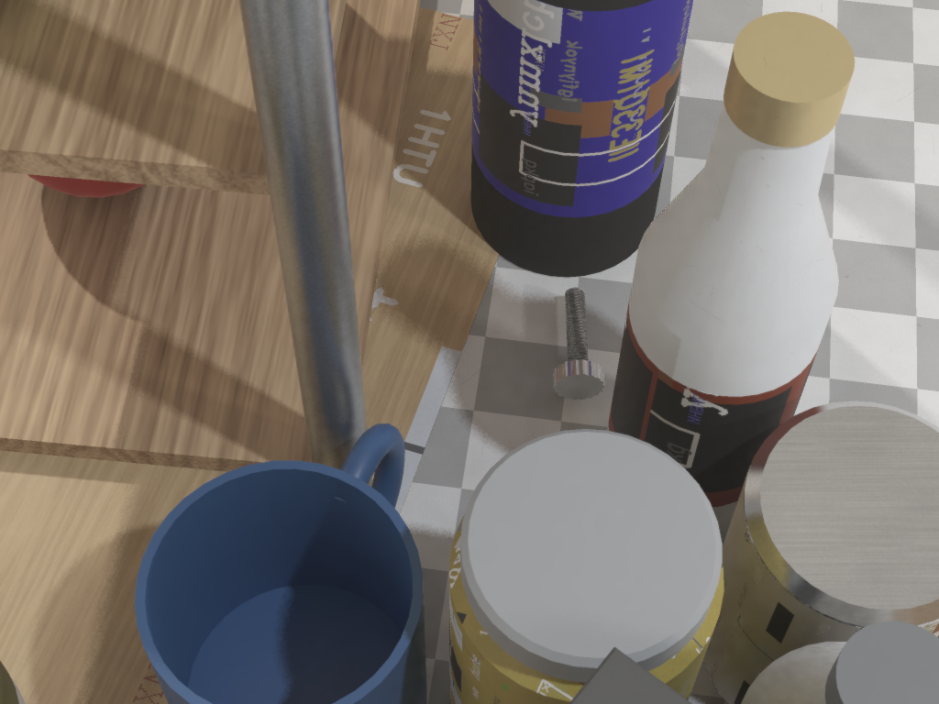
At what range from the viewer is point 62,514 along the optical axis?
584 millimetres

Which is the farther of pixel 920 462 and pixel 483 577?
pixel 920 462

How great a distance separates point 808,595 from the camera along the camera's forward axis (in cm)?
45.5

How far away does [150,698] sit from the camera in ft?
1.799

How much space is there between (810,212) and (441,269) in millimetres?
231

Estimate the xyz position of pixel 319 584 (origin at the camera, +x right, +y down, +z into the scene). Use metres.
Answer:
(-0.053, 0.082, 0.566)

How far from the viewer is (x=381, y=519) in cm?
49.2

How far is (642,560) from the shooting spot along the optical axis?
0.429 meters

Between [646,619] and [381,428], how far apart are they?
13.2 cm

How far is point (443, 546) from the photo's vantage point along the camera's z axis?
0.580 meters

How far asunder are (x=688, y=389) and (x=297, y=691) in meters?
0.174

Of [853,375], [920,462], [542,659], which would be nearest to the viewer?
[542,659]

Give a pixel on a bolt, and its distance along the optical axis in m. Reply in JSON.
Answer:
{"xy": [577, 367], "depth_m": 0.598}

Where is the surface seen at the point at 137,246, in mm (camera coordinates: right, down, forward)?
(-131, -42, 635)

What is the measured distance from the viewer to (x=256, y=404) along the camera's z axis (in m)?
0.597

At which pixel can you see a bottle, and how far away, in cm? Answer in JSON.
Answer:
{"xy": [739, 266], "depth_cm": 44.2}

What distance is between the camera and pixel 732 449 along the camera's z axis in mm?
510

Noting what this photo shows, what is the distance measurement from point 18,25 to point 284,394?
0.606 ft

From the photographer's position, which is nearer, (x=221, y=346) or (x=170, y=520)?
(x=170, y=520)
